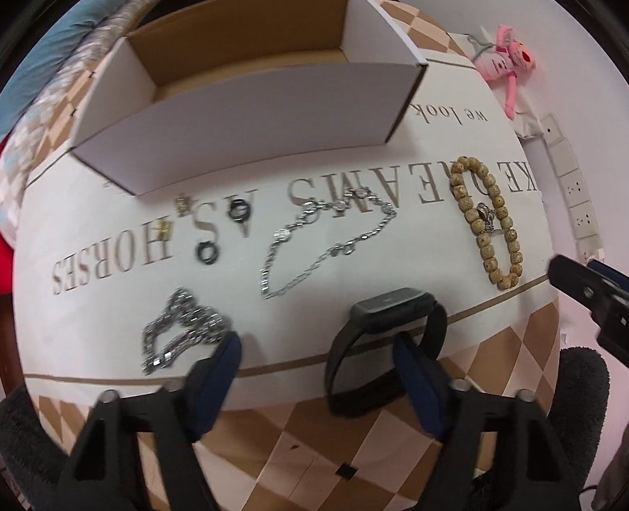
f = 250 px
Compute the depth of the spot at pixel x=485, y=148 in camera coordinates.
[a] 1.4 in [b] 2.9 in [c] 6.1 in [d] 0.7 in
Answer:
[c]
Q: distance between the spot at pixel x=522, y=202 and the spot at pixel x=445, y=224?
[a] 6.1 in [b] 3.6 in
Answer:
[b]
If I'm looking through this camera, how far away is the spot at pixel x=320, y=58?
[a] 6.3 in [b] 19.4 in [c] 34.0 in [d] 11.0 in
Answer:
[a]
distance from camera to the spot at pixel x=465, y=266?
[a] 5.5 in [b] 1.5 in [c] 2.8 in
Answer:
[a]
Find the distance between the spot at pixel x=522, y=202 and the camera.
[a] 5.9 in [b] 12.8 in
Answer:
[a]
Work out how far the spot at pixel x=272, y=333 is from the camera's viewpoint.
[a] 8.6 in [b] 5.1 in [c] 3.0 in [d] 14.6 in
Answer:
[b]
